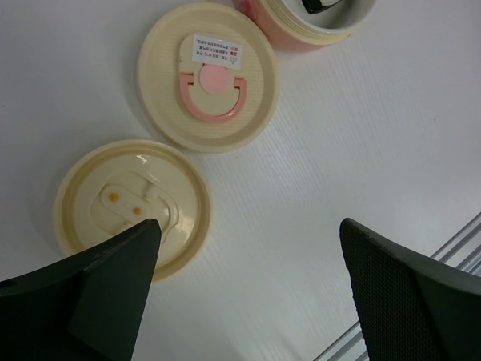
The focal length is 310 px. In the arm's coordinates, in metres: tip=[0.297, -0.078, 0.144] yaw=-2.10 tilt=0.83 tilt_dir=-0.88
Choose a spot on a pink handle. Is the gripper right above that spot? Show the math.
Pink handle: at (186, 78)
Where the gripper would land: (197, 196)
Offset right in the picture ≈ -0.009 m
Offset up in the picture ≈ 0.092 m
Picture right, in the arm's axes = (cos(yaw), sin(yaw)) = (cos(-2.10), sin(-2.10)) = (-0.505, -0.863)
Picture up, in the arm's axes = (-sin(yaw), cos(yaw)) = (0.863, -0.505)
Move = offset right × picture right + offset up × picture up = -0.009 × (-0.505, -0.863) + 0.092 × (0.863, -0.505) = (0.084, -0.039) m
Goal = tip + move = (0.297, -0.078) + (0.084, -0.039) = (0.381, -0.117) m
Length of the move = √(0.084² + (-0.039)²) = 0.093 m
Lined up (within 0.02 m)? 0.093 ≥ 0.02, so no
